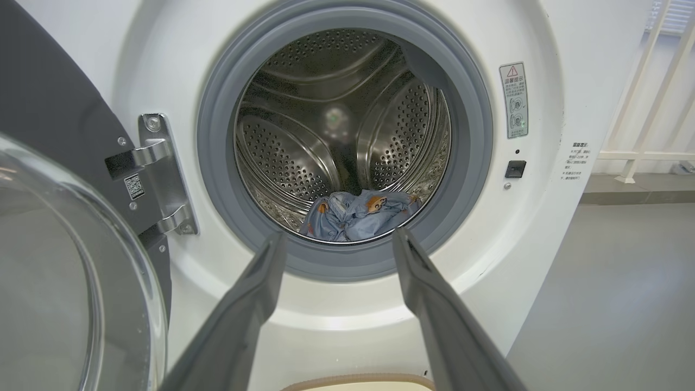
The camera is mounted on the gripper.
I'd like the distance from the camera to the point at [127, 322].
18.0 cm.
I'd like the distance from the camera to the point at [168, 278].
27.7 cm.
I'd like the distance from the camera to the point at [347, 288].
38.6 cm.
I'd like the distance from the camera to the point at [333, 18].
23.1 cm.
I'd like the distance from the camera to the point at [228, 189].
30.1 cm.
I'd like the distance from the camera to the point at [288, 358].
41.9 cm.
